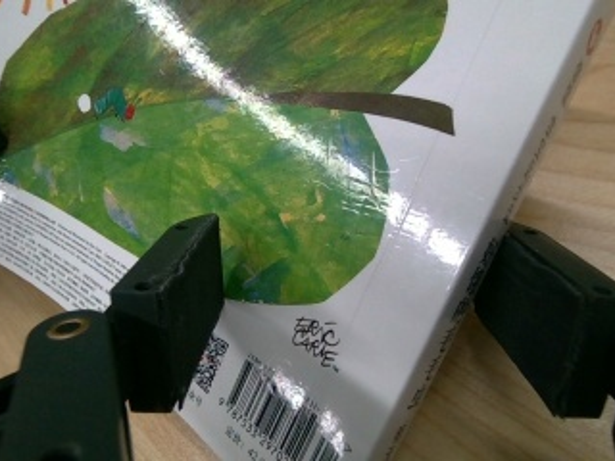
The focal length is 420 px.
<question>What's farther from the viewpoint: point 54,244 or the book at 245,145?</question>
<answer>point 54,244</answer>
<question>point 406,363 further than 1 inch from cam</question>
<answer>yep</answer>
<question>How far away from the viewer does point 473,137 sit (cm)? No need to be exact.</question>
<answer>approx. 8 centimeters</answer>
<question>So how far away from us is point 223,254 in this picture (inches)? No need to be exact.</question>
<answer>approx. 4 inches</answer>
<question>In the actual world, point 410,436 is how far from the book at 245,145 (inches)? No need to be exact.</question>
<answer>approx. 3 inches</answer>
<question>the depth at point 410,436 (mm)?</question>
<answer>approx. 100 millimeters</answer>
